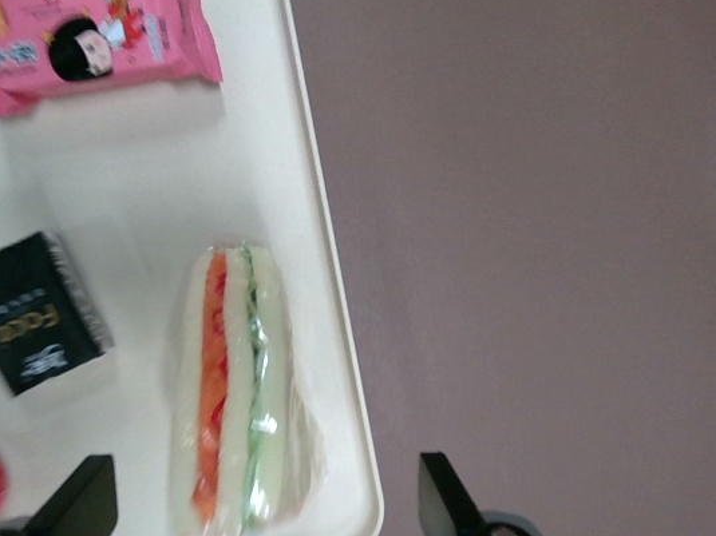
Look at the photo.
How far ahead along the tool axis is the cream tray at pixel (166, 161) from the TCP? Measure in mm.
~150 mm

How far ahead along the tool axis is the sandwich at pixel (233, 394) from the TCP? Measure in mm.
~86 mm

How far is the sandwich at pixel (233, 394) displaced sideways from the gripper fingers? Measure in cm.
Left 2.4 cm

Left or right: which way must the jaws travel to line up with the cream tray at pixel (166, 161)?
Left

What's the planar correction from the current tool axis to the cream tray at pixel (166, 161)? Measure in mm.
Left 69 mm; up 103 mm

